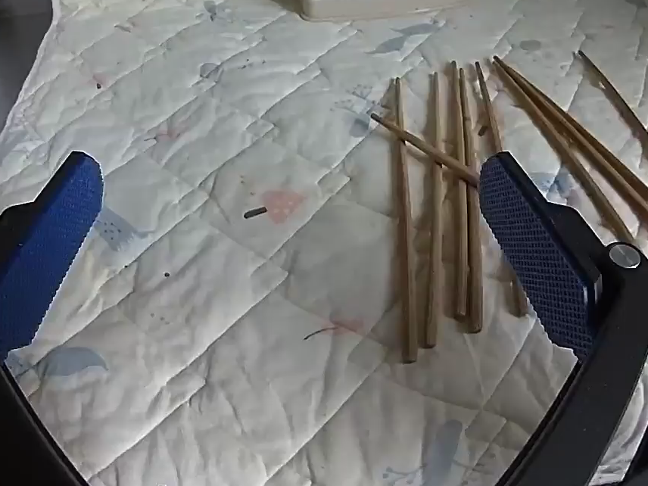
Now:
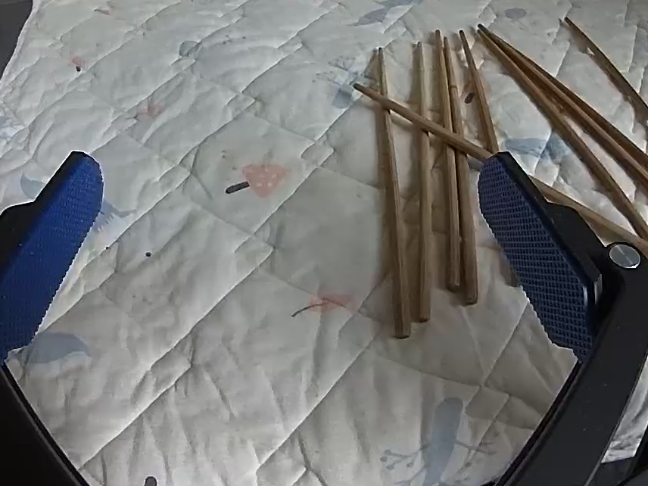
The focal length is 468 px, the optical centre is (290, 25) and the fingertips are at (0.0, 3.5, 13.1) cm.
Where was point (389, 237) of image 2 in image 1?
[400, 266]
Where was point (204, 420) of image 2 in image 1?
[216, 435]
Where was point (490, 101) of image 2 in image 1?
[503, 133]
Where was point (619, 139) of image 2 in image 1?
[625, 174]
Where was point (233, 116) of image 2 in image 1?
[252, 142]
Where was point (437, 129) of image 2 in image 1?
[450, 161]
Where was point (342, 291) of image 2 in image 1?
[353, 317]
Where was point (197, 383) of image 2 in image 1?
[212, 400]
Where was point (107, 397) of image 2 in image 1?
[122, 410]
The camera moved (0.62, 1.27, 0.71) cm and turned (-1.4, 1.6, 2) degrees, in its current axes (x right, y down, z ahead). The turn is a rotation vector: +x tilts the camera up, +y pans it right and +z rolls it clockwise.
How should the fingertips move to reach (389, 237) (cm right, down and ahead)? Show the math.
Same point in image 1: (400, 266)
Lens distortion: too large to triangulate
Depth by eye ≈ 23.2 cm
Right of the camera ≈ 5.3 cm
Down from the camera ≈ 11.6 cm
Offset = (right, down, depth) - fingertips = (5.3, 11.6, 23.2) - (0.0, 3.5, 13.1) = (5.3, 8.1, 10.1) cm
Between the fingers? no
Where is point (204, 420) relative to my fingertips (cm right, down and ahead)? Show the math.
Same point in image 1: (216, 435)
Lens distortion: too large to triangulate
Depth by eye ≈ 14.7 cm
Right of the camera ≈ -3.8 cm
Down from the camera ≈ 17.3 cm
Offset = (right, down, depth) - fingertips = (-3.8, 17.3, 14.7) - (0.0, 3.5, 13.1) = (-3.8, 13.8, 1.6) cm
Between the fingers? no
